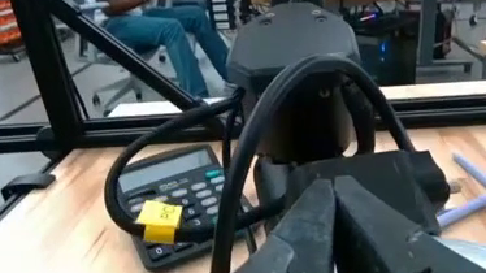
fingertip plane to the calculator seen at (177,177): 13 in.
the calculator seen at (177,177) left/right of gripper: Left.
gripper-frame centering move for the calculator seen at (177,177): 5 in left, 6 in down.
